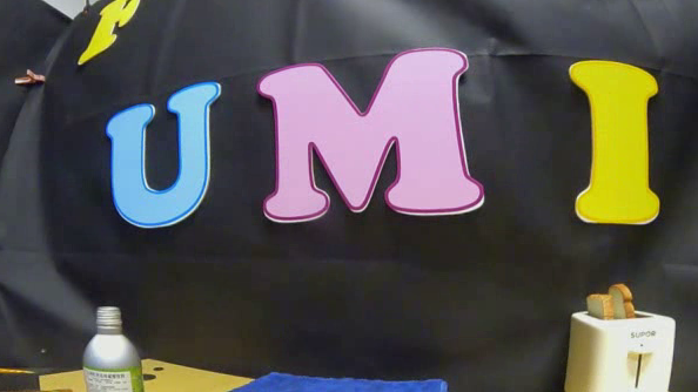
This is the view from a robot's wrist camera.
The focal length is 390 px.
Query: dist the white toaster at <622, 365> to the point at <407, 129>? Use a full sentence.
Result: The 3D distance between the white toaster at <622, 365> and the point at <407, 129> comes to 50.1 centimetres.
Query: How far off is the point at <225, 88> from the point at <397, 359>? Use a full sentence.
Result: A string stretched from the point at <397, 359> to the point at <225, 88> would measure 71.0 centimetres.
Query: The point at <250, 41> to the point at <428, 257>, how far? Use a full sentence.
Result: Measured point to point, the point at <250, 41> and the point at <428, 257> are 65.0 centimetres apart.
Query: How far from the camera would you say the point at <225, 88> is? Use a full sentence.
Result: The point at <225, 88> has a depth from the camera of 76.5 centimetres.
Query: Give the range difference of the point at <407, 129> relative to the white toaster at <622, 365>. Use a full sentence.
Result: In this image, the point at <407, 129> is behind the white toaster at <622, 365> by roughly 29.8 centimetres.
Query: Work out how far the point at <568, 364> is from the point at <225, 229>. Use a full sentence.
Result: The actual distance between the point at <568, 364> and the point at <225, 229> is close to 68.1 centimetres.
